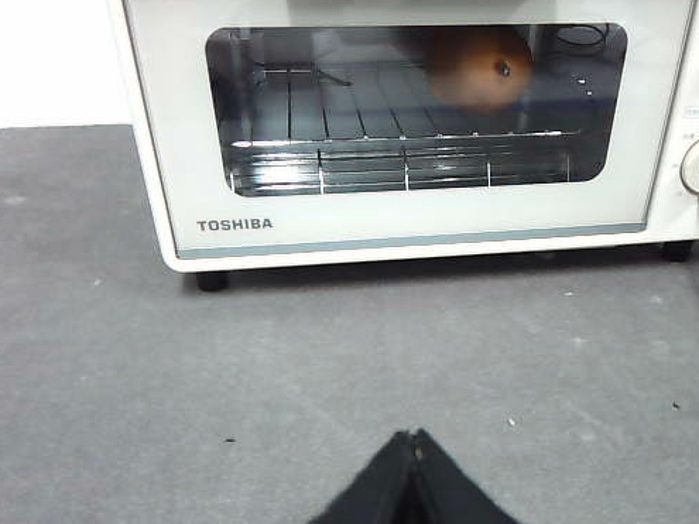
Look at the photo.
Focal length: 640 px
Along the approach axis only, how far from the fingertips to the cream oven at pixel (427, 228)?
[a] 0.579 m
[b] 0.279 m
b

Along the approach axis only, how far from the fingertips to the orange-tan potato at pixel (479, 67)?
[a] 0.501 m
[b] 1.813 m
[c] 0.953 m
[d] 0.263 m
d

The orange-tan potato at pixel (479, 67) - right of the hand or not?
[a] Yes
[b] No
a

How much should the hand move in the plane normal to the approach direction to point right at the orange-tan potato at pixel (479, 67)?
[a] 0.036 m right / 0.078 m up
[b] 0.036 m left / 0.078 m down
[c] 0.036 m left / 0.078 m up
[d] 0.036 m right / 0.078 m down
a

